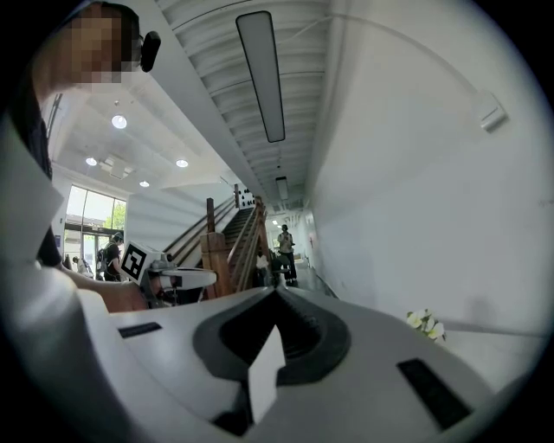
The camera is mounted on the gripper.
Q1. Depth difference? the surface at <201, 192> vs. the surface at <357, 202>.
a) 0.58 m
b) 1.18 m
c) 0.28 m
d) 2.42 m
A1. d)

Q2. Can you tell how far the surface at <183, 251> is from the camera?
a) 3.97 m
b) 2.33 m
A2. b)

Q3. Depth estimate for the surface at <268, 221>, please.
a) 4.44 m
b) 9.25 m
c) 1.02 m
d) 2.13 m
A3. a)

Q4. How far away does the surface at <337, 239> sit from the point where this was shot?
a) 3.93 m
b) 1.75 m
c) 2.62 m
A4. b)

Q5. How far does the surface at <183, 251> sit from the surface at <337, 239>?
a) 2.90 m
b) 5.22 m
A5. a)

